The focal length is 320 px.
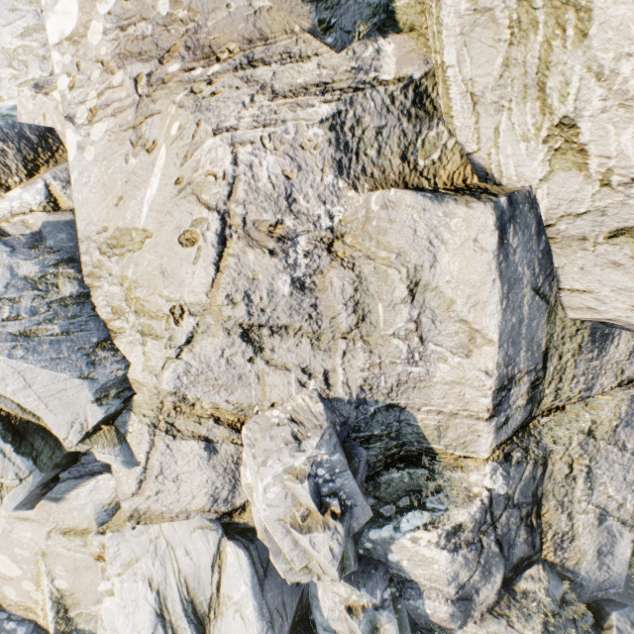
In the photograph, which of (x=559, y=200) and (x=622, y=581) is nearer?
(x=559, y=200)

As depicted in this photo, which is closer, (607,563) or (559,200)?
(559,200)

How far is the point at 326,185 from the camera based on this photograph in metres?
5.83

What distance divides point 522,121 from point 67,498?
1230cm

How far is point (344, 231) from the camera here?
6.04 metres

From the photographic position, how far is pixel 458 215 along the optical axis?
5395mm

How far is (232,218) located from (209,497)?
6234 millimetres

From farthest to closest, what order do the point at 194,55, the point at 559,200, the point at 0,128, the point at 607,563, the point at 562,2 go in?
the point at 607,563 > the point at 0,128 > the point at 194,55 > the point at 559,200 > the point at 562,2

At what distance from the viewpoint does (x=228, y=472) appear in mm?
7219

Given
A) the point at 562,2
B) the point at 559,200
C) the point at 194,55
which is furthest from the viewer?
the point at 194,55

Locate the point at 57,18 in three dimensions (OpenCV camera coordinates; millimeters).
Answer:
(-5337, -6154, 6531)

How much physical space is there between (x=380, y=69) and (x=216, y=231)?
4.05 meters

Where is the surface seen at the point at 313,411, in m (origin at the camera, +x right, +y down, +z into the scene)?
(-0.07, 1.93, 6.47)

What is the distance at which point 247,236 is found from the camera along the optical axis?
598 centimetres

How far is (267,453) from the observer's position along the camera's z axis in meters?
6.14

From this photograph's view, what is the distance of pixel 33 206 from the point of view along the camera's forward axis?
7.15m

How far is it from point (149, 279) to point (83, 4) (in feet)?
18.5

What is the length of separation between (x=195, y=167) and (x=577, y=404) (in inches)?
385

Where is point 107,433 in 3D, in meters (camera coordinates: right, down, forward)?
(-4.69, 2.60, 7.09)

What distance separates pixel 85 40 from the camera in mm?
6434

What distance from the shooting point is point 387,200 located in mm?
5609

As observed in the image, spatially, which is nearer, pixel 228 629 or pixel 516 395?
pixel 516 395

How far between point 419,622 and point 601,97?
38.9 feet
